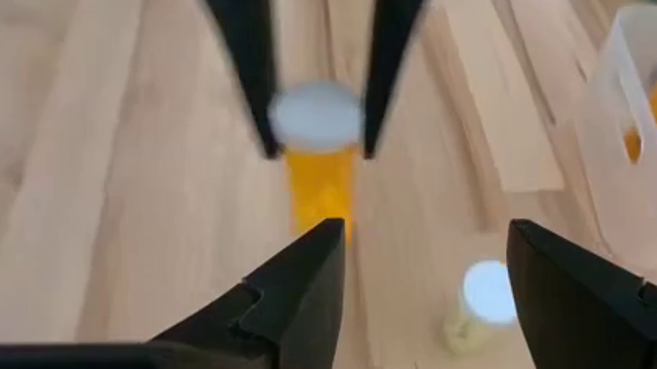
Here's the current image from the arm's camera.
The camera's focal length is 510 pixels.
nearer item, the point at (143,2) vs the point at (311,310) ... The point at (311,310)
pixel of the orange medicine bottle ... (319,186)
